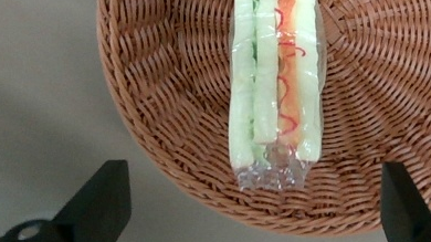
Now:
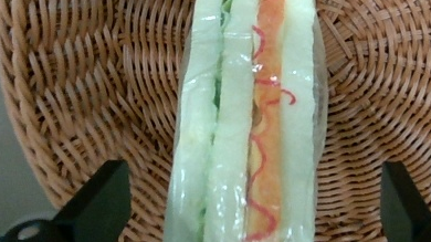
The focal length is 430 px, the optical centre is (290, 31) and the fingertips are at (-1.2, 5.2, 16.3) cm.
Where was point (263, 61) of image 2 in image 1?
[283, 30]
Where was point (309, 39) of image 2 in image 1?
[313, 15]
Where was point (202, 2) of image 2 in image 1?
out of view
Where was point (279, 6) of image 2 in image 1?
out of view
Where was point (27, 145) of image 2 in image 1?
[118, 101]
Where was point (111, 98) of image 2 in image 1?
[171, 71]
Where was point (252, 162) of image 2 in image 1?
[280, 92]
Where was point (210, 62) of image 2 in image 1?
[249, 33]
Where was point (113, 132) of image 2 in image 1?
[174, 94]
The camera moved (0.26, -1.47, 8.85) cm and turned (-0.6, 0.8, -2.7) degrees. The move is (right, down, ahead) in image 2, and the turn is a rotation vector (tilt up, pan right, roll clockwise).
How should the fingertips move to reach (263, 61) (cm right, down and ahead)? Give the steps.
In image 1: (283, 30)
Lens distortion: small
Without the rotation = (283, 30) rotated by (0.6, -0.8, 2.7) degrees = (277, 25)
Parallax in y = 25 - 61 = -36 px
Pixels from centre = 25 - 31 = -6 px
Depth = (focal length · move down - pixels from centre · move ahead) / parallax = (430 · (-1.47) - (-6) · 8.85) / (-36) = (-632.1 - (-53.1)) / (-36) = -579 / (-36) = 16.1 cm
Right of the camera = (x - centre x) · depth / focal length = (263 - 290) · 16.1 / 430 = -1.0 cm
Down from the camera = (y - centre y) · depth / focal length = (61 - 31) · 16.1 / 430 = 1.1 cm
Offset = (right, down, depth) - fingertips = (-1.0, 1.1, 16.1) - (-1.2, 5.2, 16.3) = (0.2, -4.1, -0.2) cm
If I closed now, would that point be between the fingertips? no
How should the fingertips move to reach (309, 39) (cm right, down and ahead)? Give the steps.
In image 1: (313, 15)
Lens distortion: small
Without the rotation = (313, 15) rotated by (0.6, -0.8, 2.7) degrees = (308, 11)
Parallax in y = 11 - 39 = -28 px
Pixels from centre = 11 - 31 = -20 px
Depth = (focal length · move down - pixels from centre · move ahead) / parallax = (430 · (-1.47) - (-20) · 8.85) / (-28) = (-632.1 - (-177)) / (-28) = -455.1 / (-28) = 16.3 cm
Right of the camera = (x - centre x) · depth / focal length = (309 - 290) · 16.3 / 430 = 0.7 cm
Down from the camera = (y - centre y) · depth / focal length = (39 - 31) · 16.3 / 430 = 0.3 cm
Offset = (right, down, depth) - fingertips = (0.7, 0.3, 16.3) - (-1.2, 5.2, 16.3) = (1.9, -4.9, 0.0) cm
If I closed now, would that point be between the fingertips? no
